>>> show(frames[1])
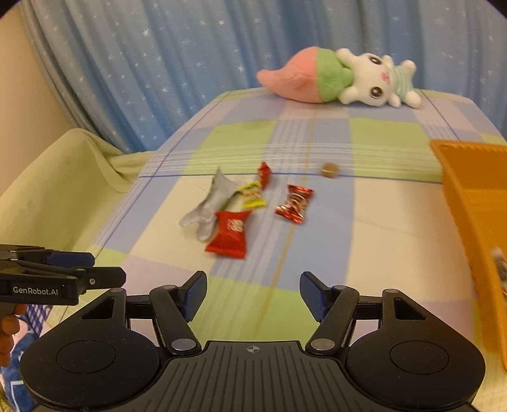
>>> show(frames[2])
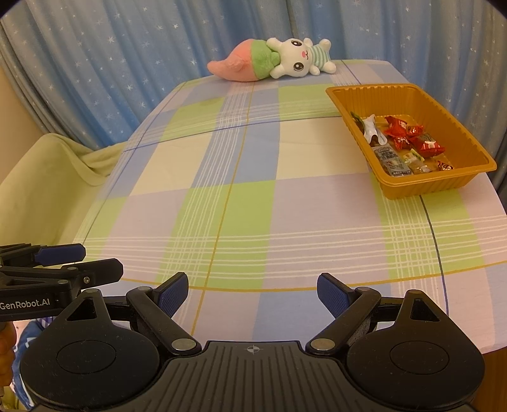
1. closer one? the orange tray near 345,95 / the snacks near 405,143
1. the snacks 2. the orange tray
1
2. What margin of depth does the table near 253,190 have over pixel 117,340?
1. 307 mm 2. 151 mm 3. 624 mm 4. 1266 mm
1
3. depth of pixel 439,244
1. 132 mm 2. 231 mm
2
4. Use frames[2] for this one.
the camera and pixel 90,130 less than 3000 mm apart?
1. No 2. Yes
2
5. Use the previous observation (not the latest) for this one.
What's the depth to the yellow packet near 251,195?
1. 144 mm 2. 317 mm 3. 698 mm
2
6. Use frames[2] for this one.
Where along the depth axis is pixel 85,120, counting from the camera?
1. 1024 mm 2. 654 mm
1
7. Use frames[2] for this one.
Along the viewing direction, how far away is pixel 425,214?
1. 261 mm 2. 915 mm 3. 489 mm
1
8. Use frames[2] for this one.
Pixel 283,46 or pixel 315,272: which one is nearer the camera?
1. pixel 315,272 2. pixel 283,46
1
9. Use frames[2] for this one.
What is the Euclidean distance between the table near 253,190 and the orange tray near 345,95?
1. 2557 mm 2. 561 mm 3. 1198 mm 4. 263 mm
4
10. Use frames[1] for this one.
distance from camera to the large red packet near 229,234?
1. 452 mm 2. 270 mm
2
